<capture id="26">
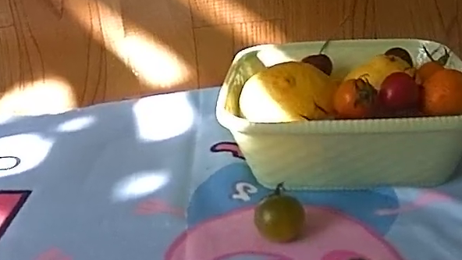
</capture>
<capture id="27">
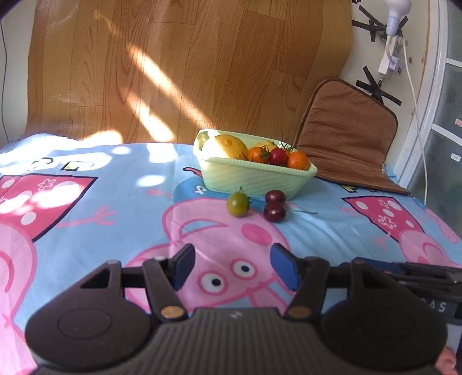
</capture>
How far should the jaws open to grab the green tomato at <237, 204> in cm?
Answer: 2.8
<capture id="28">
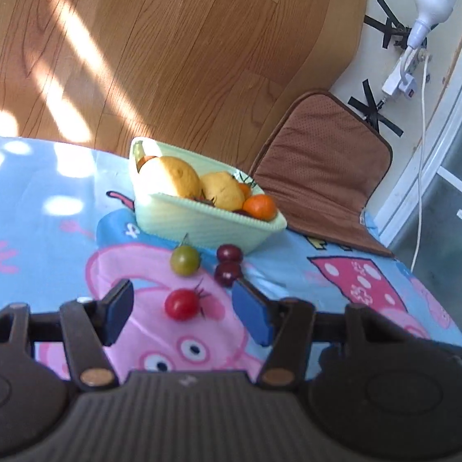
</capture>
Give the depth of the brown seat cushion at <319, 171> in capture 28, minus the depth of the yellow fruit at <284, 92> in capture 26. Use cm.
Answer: 22.3
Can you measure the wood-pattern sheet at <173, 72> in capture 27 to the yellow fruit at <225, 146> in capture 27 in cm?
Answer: 23.4
